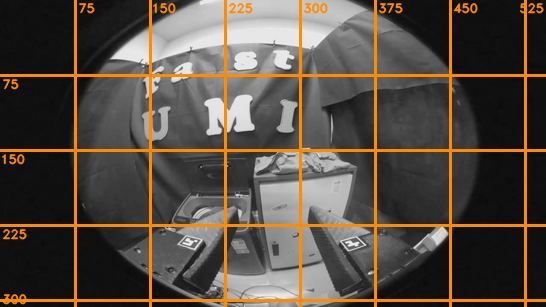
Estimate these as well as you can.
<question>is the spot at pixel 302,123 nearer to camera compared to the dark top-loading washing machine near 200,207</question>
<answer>No</answer>
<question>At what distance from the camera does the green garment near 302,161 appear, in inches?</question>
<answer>18.9 inches</answer>
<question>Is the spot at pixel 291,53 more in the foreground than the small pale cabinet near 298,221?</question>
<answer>No</answer>
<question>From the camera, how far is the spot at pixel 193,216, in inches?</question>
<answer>21.9 inches</answer>
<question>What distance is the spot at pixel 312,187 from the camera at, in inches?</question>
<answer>17.3 inches</answer>
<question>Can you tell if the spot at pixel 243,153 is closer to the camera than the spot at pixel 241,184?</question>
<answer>No</answer>
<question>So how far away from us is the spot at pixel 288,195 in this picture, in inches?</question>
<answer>17.0 inches</answer>
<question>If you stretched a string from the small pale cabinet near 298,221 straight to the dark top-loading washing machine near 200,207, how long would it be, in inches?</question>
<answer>22.1 inches</answer>
